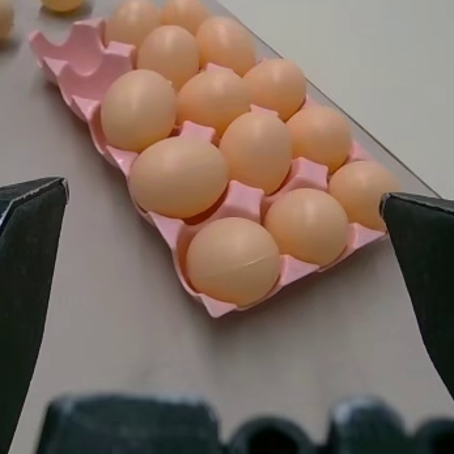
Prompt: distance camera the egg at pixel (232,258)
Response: 214 mm

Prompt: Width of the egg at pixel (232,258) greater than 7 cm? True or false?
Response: False

